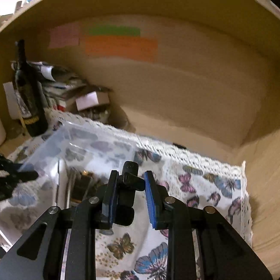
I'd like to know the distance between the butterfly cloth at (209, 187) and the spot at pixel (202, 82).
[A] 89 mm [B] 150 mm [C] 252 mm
C
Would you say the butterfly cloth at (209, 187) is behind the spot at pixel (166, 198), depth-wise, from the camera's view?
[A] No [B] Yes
B
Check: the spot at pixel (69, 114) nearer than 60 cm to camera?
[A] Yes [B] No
A
